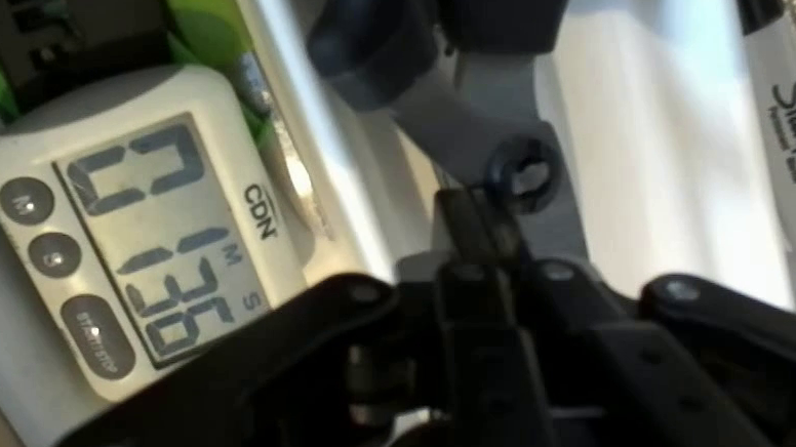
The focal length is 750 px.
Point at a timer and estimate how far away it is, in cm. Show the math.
Position in the image: (120, 176)
Opposite edges: (32, 280), (257, 155)
Size in the image = sqrt((257 - 32)^2 + (280 - 155)^2) = 257 px
Actual size ≈ 6.2 cm
Depth = focal length * actual size / size in the image = 750 * 6.2 / 257 = 18.1 cm
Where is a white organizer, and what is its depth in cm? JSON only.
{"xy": [648, 87], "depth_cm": 20.0}
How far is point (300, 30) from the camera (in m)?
0.164
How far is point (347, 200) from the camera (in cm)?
18.0
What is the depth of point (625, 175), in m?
0.221
